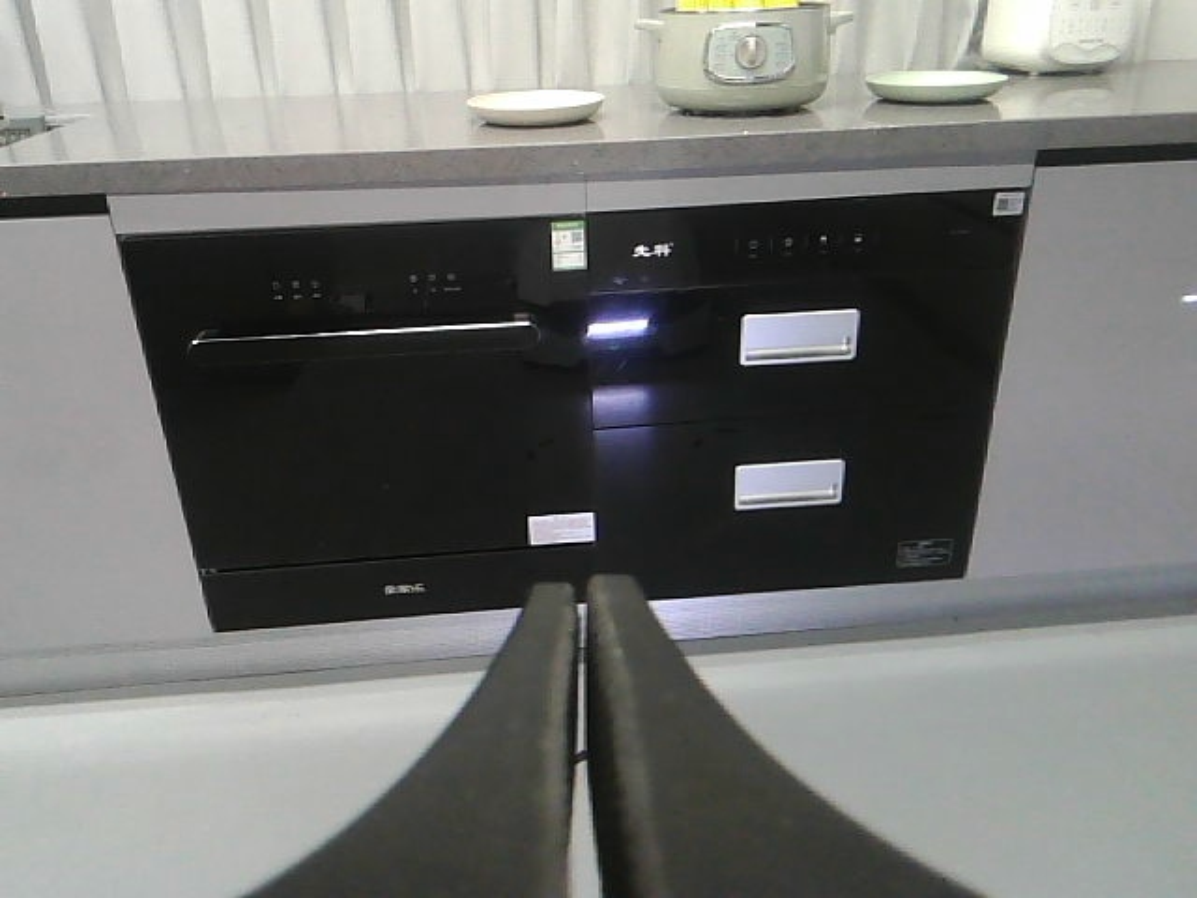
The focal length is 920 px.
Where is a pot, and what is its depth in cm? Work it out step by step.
Location: (745, 60)
Edges: (655, 63), (829, 54)
Span in pixels = sqrt((829 - 655)**2 + (63 - 54)**2) = 174 px
True span ~ 23.5 cm
Distance from the camera = focal length * true span / span in pixels = 920 * 23.5 / 174 = 124.3 cm
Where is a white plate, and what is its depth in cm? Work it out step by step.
Location: (567, 111)
Edges: (470, 107), (597, 107)
Span in pixels = 597 - 470 = 127 px
True span ~ 17.3 cm
Distance from the camera = focal length * true span / span in pixels = 920 * 17.3 / 127 = 125.3 cm
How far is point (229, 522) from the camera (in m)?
1.316
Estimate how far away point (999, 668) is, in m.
1.428
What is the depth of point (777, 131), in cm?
115.2
